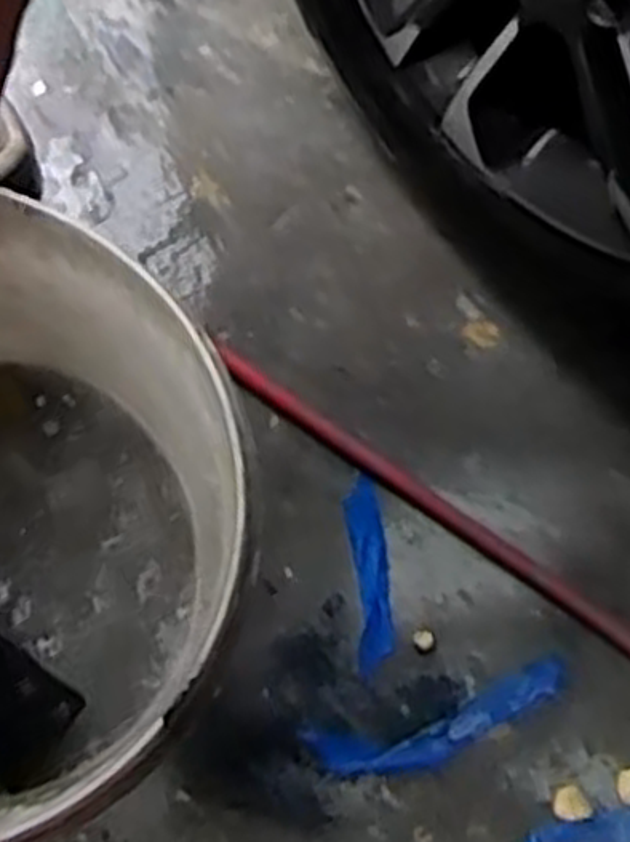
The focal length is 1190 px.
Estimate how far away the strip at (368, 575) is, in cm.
87.3
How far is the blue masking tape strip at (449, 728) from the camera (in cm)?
84.6
